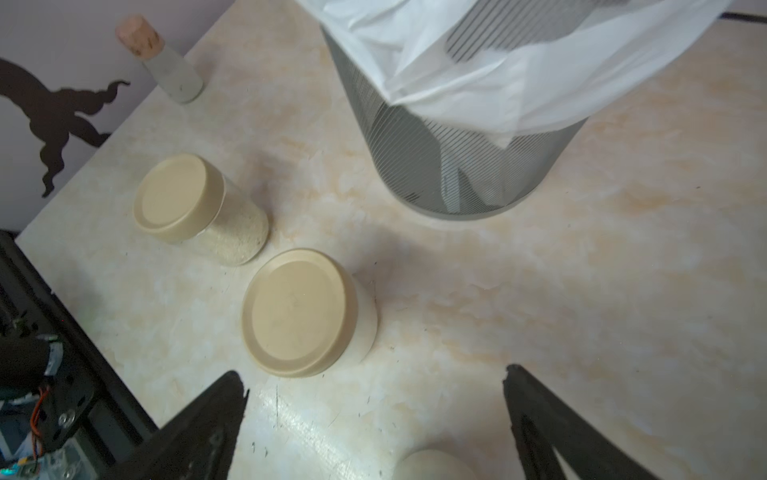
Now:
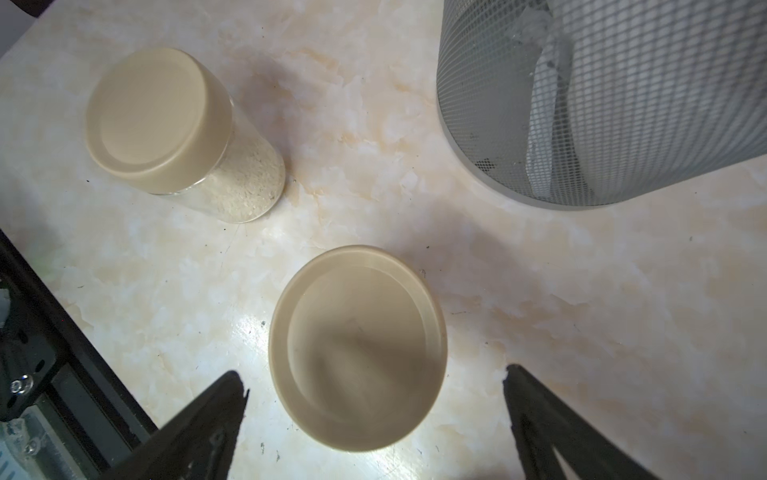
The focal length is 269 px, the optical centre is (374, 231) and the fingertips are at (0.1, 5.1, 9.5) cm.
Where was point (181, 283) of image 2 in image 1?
[191, 320]
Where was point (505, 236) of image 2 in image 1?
[432, 246]
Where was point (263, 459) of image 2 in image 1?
[254, 456]
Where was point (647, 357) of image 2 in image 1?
[550, 321]
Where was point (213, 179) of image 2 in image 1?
[215, 235]
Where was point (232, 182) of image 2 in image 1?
[229, 235]
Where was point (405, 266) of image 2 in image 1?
[327, 259]
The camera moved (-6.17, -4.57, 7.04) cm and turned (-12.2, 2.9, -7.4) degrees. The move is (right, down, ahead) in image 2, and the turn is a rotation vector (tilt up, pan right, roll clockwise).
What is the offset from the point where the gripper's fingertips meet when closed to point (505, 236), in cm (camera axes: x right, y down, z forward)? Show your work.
Same point in image 1: (432, 246)
Lens distortion: small
Corrected for the turn = (432, 246) rotated by (12.2, -2.9, 7.4) degrees = (420, 195)
Shift in x = 420 - 505 = -85 px
Pixels from centre = 420 - 374 = 46 px
Depth = (focal length * move right - pixels from centre * move ahead) / shift = (269 * (-6.17) - 46 * 7.04) / (-85) = (-1659.73 - 323.84) / (-85) = -1983.57 / (-85) = 23.3 cm
Right of the camera ≈ 11.5 cm
Down from the camera ≈ 0.4 cm
From the fingertips = (right, down, depth) - fingertips = (11.5, 0.4, 23.3) - (0.1, 5.1, 9.5) = (11.4, -4.7, 13.8) cm
Between the fingers? no
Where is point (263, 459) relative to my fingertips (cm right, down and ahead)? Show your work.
Same point in image 1: (254, 456)
Lens distortion: small
Corrected for the turn = (254, 456) rotated by (12.2, -2.9, 7.4) degrees = (233, 361)
Shift in y = 361 - 459 = -98 px
Pixels from centre = 361 - 231 = 130 px
Depth = (focal length * move down - pixels from centre * move ahead) / shift = (269 * (-4.57) - 130 * 7.04) / (-98) = (-1229.33 - 915.2) / (-98) = -2144.53 / (-98) = 21.9 cm
Right of the camera ≈ -9.0 cm
Down from the camera ≈ 17.3 cm
From the fingertips = (right, down, depth) - fingertips = (-9.0, 17.3, 21.9) - (0.1, 5.1, 9.5) = (-9.1, 12.2, 12.4) cm
Between the fingers? no
